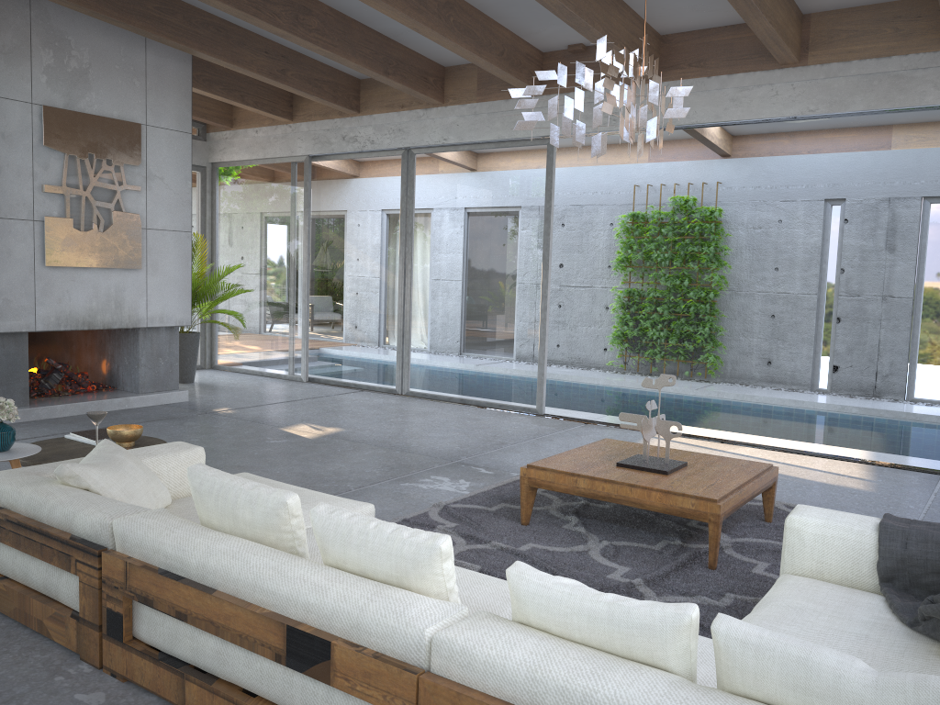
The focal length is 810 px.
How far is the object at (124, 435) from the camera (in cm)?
419.4
